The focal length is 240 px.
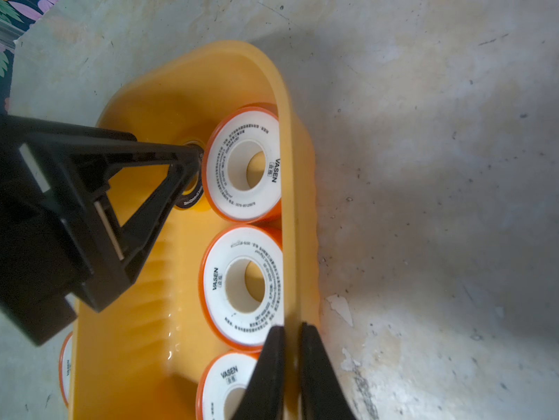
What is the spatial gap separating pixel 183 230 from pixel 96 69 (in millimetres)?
271

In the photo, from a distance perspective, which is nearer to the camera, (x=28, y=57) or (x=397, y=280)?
(x=397, y=280)

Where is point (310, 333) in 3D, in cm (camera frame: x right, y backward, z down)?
(1.1, -8.2, 4.0)

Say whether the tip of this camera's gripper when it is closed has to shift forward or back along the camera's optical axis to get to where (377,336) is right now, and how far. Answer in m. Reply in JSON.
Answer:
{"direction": "forward", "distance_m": 0.037}

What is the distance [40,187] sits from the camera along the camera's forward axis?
0.296ft

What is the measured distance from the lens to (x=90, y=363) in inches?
6.14

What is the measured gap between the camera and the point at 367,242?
13.9 cm

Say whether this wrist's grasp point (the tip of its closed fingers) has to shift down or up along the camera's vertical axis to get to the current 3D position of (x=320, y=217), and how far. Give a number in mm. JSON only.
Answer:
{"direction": "up", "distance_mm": 45}

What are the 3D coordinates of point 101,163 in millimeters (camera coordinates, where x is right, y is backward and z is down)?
(-80, -108, -20)

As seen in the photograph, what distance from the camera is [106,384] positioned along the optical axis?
16.2 cm

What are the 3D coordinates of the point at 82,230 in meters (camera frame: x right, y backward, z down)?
(-0.078, -0.096, 0.007)

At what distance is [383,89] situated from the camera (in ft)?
0.46

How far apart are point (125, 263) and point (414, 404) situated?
0.531 ft

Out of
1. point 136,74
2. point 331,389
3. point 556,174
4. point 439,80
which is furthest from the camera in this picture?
point 136,74

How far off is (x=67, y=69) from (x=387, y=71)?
45.4cm

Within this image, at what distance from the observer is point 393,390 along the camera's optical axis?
0.13 metres

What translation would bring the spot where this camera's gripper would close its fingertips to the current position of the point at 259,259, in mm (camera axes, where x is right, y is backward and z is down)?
(-14, -37, -23)

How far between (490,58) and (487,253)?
9.3cm

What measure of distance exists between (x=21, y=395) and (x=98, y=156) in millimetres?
448

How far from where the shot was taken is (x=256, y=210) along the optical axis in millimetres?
132

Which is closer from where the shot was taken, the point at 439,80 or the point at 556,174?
the point at 556,174

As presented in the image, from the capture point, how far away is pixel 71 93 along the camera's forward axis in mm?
341

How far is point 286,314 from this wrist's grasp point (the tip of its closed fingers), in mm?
17

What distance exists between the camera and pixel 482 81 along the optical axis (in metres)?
0.12

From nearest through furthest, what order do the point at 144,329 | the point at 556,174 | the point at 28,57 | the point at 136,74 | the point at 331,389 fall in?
the point at 331,389, the point at 556,174, the point at 144,329, the point at 136,74, the point at 28,57

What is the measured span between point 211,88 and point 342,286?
14.0cm

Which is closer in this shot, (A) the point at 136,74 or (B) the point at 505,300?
(B) the point at 505,300
